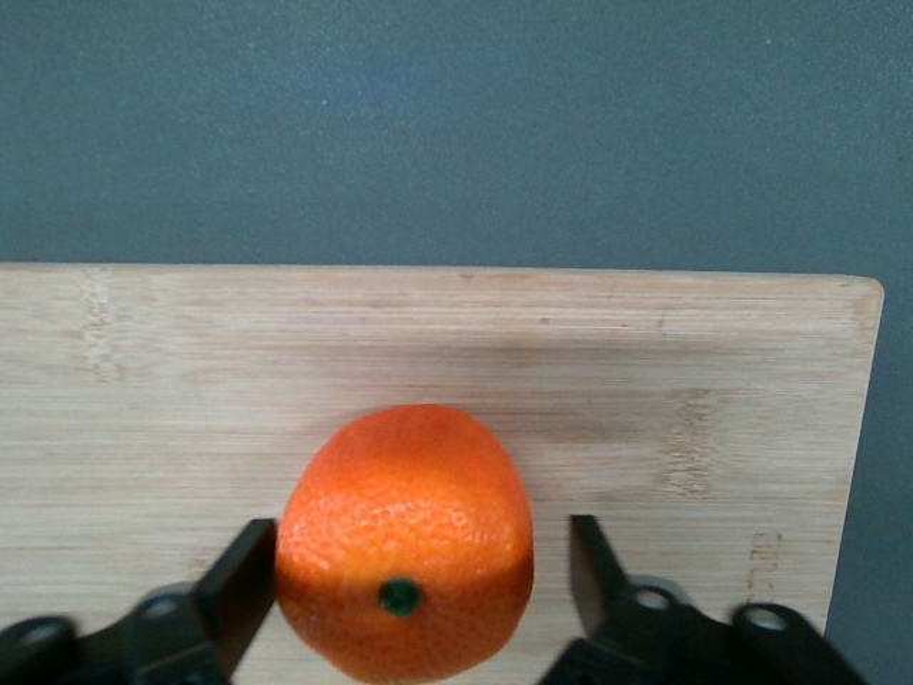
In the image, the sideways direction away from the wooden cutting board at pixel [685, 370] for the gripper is left.
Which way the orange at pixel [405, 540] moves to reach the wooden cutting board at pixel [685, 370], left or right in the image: right.
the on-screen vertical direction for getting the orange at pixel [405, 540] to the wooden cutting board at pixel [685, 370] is up
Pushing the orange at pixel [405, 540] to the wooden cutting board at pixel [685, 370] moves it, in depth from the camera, farther
